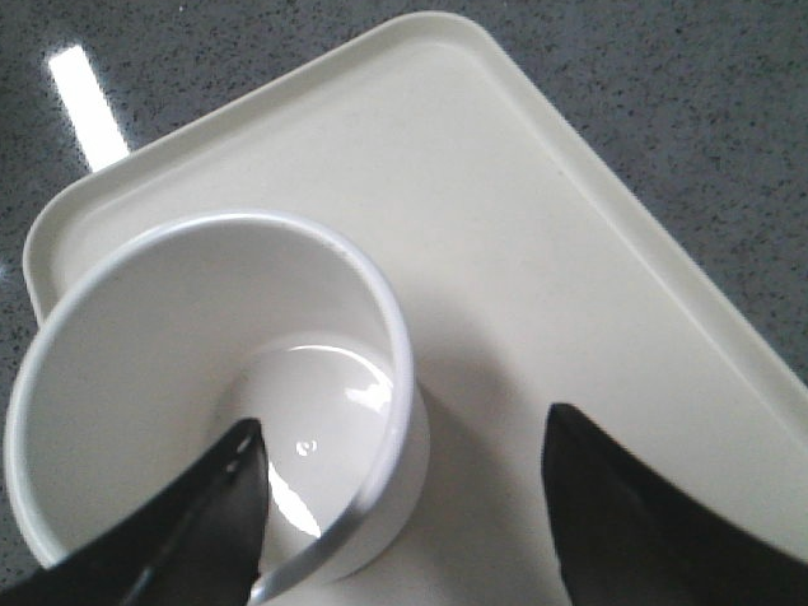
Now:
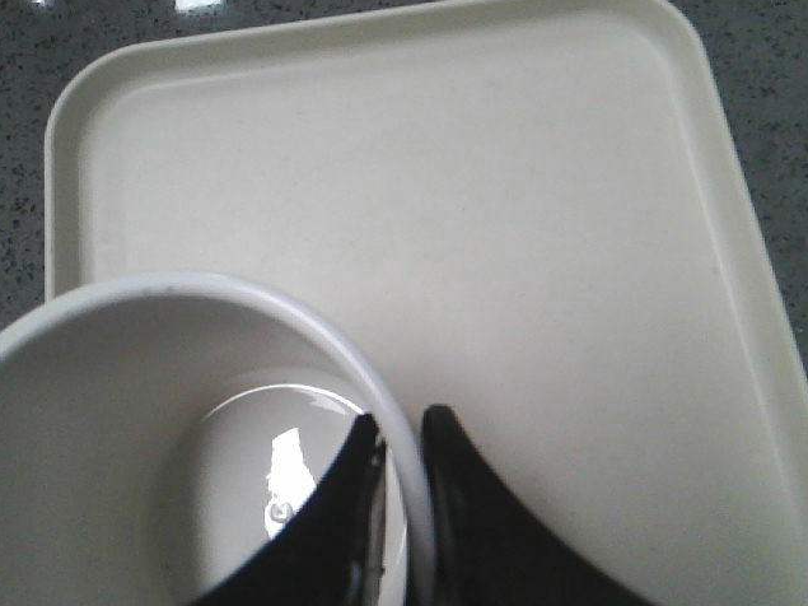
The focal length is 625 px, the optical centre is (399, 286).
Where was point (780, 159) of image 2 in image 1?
[578, 86]
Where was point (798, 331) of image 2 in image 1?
[640, 192]
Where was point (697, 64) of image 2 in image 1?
[489, 45]
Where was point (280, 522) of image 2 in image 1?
[294, 472]
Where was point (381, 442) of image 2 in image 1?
on the gripper
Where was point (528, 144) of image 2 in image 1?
[393, 143]
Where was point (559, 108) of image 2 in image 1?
[406, 112]
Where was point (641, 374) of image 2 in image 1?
[537, 266]
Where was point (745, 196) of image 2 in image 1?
[556, 114]
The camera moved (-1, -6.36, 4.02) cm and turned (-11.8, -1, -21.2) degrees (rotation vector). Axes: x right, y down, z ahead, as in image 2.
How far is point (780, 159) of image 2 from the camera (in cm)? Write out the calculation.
Match in image 1: (578, 86)
Lens distortion: small
Corrected for the turn = (578, 86) rotated by (11.8, 1, 21.2) degrees = (695, 24)
Disparity in y = 24 - 159 = -135 px
Pixels from centre = 24 - 286 = -262 px
Depth = (focal length * move down - pixels from centre * move ahead) / disparity = (625 * (-6.36) - (-262) * 4.02) / (-135) = (-3975 - (-1053.24)) / (-135) = -2921.76 / (-135) = 21.6 cm
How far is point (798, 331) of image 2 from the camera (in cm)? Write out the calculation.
Match in image 1: (640, 192)
Lens distortion: small
Corrected for the turn = (640, 192) rotated by (11.8, 1, 21.2) degrees = (705, 159)
Disparity in y = 159 - 331 = -172 px
Pixels from centre = 159 - 286 = -127 px
Depth = (focal length * move down - pixels from centre * move ahead) / disparity = (625 * (-6.36) - (-127) * 4.02) / (-172) = (-3975 - (-510.54)) / (-172) = -3464.46 / (-172) = 20.1 cm
